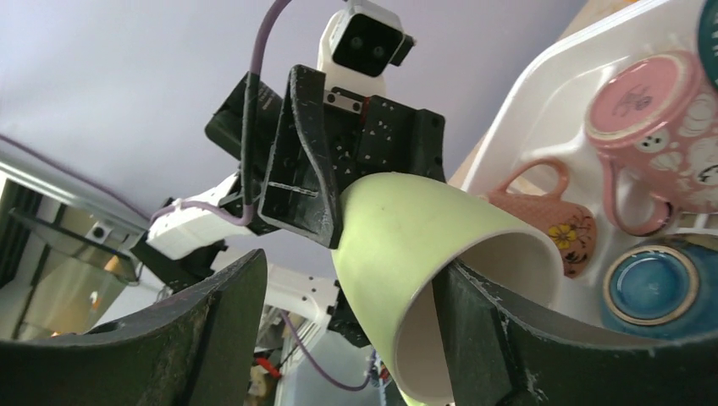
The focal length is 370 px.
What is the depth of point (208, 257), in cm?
54.6
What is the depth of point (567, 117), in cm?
37.9
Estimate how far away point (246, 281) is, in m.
0.119
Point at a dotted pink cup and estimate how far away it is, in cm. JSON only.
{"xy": [651, 128], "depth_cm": 25.7}
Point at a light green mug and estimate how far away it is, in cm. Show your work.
Location: (417, 224)
Opposite edges: (364, 330), (491, 205)
Apparent span = √((491 - 364)² + (330 - 205)²) = 178 px
Actual span ≈ 6.9 cm
Distance from the camera = focal length × actual span / apparent span = 370 × 6.9 / 178 = 14.3 cm
